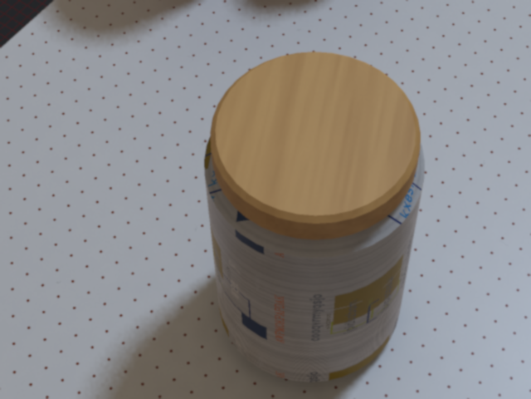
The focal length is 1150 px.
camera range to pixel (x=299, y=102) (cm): 41.9
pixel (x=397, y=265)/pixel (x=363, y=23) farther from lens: pixel (x=363, y=23)
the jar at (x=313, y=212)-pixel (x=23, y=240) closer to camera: jar at (x=313, y=212)
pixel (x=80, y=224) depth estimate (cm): 55.1
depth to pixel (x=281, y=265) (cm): 41.6
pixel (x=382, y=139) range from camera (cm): 40.9
